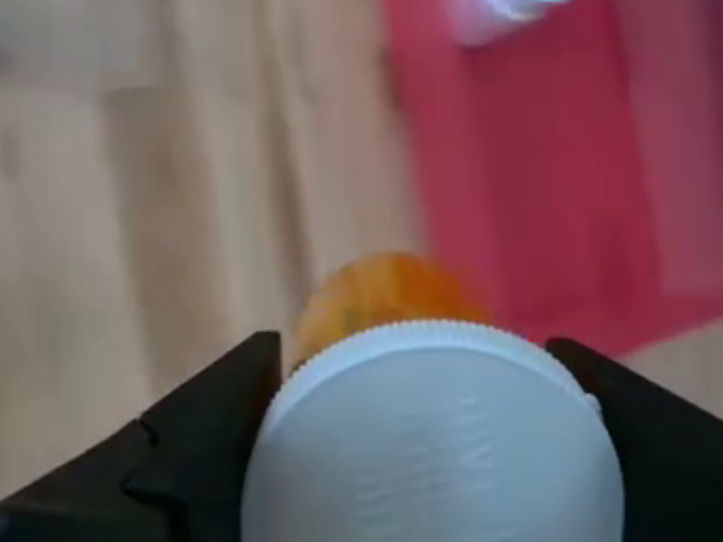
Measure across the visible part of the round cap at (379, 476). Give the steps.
True span ≈ 4.2 cm
Edges: (247, 476), (619, 476)
Span in pixels = 619 - 247 = 372 px
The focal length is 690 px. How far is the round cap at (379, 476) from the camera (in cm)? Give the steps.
Distance = focal length · true span / span in pixels = 690 · 4.2 / 372 = 7.8 cm
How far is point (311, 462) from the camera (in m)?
0.076
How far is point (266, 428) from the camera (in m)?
0.078
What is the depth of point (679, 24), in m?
0.401
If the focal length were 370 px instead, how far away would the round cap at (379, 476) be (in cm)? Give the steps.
Distance = focal length · true span / span in pixels = 370 · 4.2 / 372 = 4.2 cm
